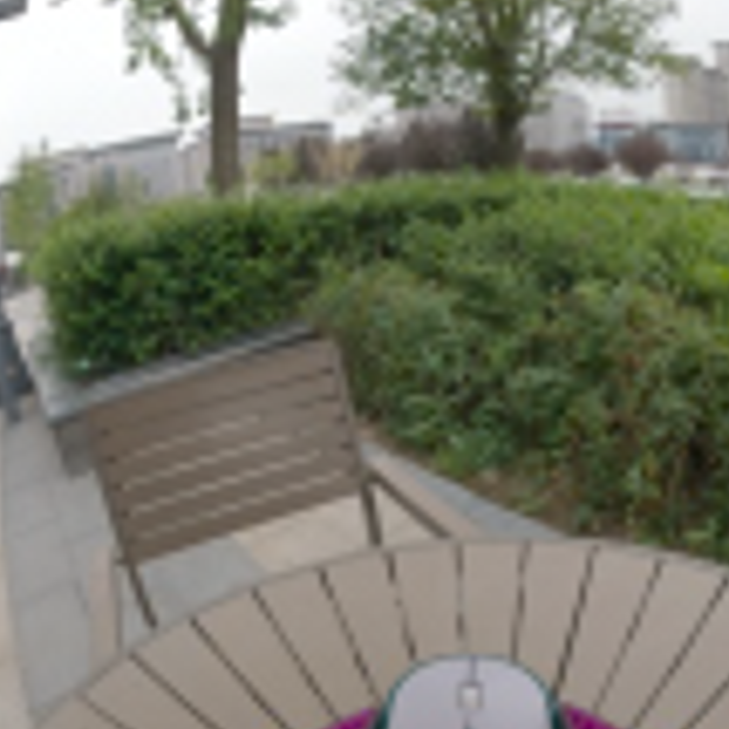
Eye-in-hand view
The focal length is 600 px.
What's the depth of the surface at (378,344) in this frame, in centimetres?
Approx. 260.6 cm
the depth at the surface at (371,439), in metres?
Approx. 2.641 m
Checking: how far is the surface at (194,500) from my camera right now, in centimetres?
Approx. 96.4 cm
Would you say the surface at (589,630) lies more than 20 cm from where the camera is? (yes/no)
Yes
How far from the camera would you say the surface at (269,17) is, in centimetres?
Approx. 443.3 cm
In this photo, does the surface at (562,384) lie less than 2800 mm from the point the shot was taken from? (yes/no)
Yes
